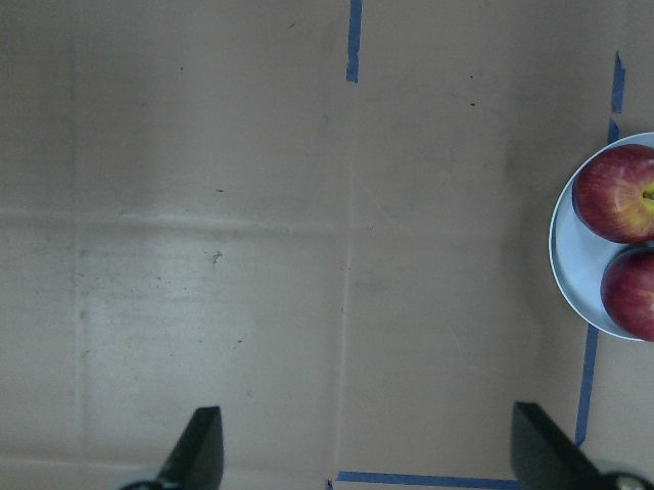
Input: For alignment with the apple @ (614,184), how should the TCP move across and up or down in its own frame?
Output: right 0.200 m, up 0.084 m
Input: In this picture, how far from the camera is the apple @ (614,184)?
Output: 0.354 m
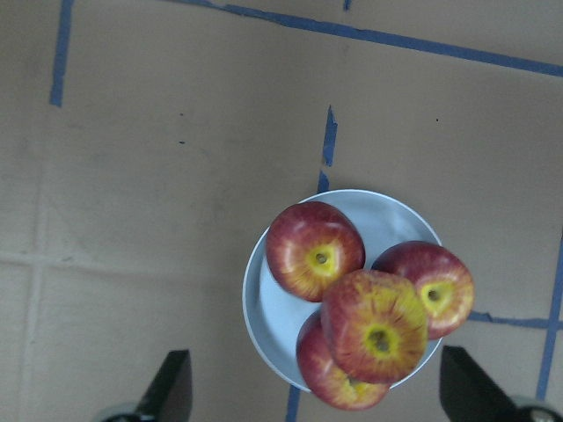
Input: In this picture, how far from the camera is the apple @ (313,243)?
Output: 0.286 m
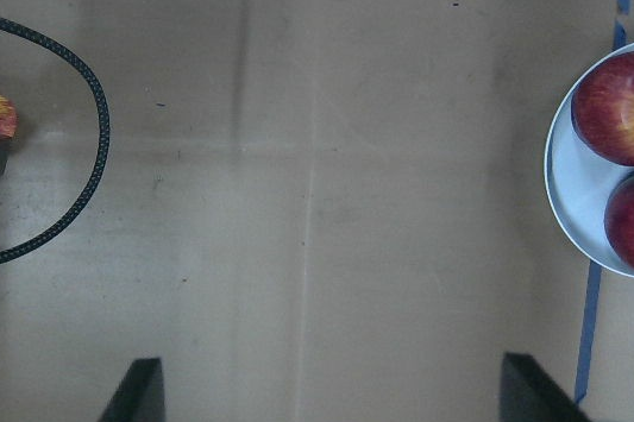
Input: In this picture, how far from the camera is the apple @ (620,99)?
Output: 0.353 m
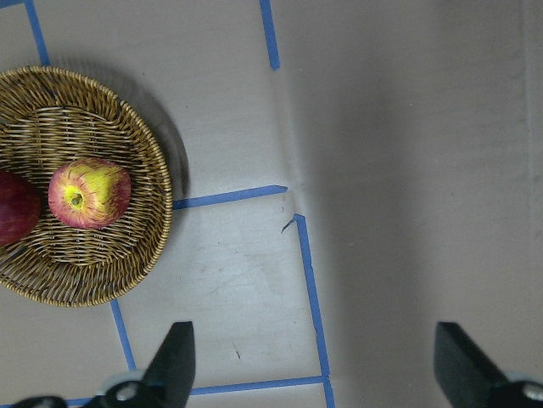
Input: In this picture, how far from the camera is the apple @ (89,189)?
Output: 0.361 m
